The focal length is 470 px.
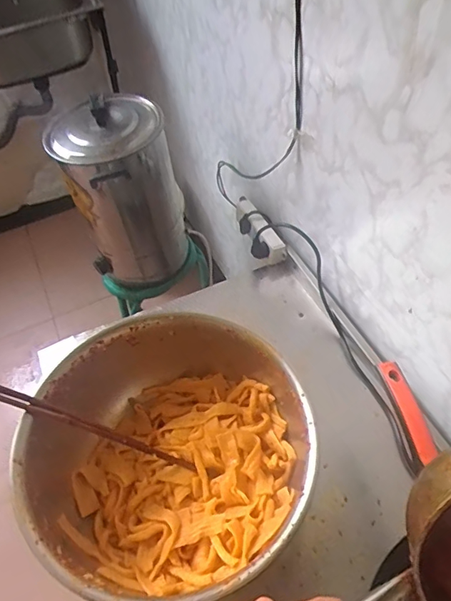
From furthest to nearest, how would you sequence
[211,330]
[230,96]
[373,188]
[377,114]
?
[230,96] → [211,330] → [373,188] → [377,114]

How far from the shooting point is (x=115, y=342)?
2.409ft

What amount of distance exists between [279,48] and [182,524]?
2.317ft

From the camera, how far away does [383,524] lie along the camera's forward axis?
688mm

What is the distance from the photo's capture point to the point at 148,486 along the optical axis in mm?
698

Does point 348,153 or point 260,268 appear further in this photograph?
point 260,268

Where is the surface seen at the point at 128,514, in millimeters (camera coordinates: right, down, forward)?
(-142, 311, 682)

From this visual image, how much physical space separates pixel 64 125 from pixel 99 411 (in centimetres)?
57.1

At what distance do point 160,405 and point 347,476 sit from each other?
32.3 centimetres

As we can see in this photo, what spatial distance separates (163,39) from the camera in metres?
1.09

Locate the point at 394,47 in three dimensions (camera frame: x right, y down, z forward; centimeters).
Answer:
(19.0, -28.5, 52.9)

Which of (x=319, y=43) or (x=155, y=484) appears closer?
(x=319, y=43)

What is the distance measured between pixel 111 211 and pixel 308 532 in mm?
739

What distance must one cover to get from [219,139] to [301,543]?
0.86 meters

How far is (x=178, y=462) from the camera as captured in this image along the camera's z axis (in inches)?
27.50

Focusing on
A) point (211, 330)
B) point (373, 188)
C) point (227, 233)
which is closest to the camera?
point (373, 188)

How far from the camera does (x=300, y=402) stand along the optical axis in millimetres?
634

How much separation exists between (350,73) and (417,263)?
26.4 centimetres

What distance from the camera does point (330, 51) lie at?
0.62 meters

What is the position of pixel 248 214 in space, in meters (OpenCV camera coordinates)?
(0.050, -0.186, 1.014)

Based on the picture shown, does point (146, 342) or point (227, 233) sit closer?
point (146, 342)

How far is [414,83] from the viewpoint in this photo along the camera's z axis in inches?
20.50

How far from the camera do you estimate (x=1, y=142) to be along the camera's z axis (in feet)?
6.11
